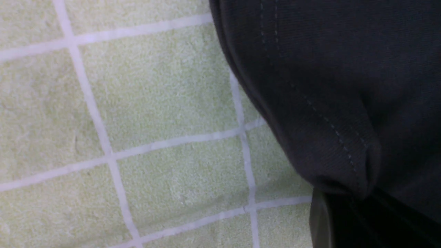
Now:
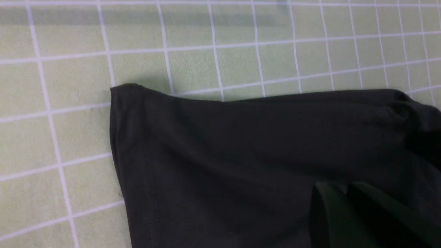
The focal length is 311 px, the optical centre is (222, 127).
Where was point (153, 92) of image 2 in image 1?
out of view
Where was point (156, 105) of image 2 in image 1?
out of view
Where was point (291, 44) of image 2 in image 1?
out of view
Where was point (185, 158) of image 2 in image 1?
out of view
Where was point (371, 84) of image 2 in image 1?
out of view
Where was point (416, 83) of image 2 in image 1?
out of view
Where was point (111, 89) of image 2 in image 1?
out of view
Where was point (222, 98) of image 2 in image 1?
out of view
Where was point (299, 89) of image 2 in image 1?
out of view
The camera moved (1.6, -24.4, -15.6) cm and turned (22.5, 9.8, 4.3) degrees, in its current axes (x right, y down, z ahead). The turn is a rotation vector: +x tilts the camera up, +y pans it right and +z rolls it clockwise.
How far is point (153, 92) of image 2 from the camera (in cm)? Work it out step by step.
Match in image 1: out of view, so can't triangulate
Depth: about 24.9 cm
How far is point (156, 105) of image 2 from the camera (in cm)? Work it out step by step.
Match in image 1: out of view, so can't triangulate
Depth: about 25.1 cm
